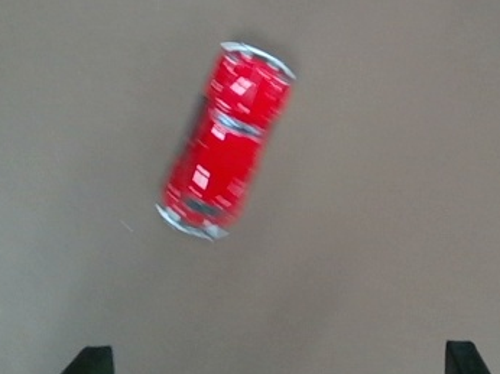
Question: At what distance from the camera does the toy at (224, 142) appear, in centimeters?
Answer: 32.2 cm

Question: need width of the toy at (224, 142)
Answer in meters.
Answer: 0.043 m

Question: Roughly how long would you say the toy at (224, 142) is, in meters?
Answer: 0.120 m

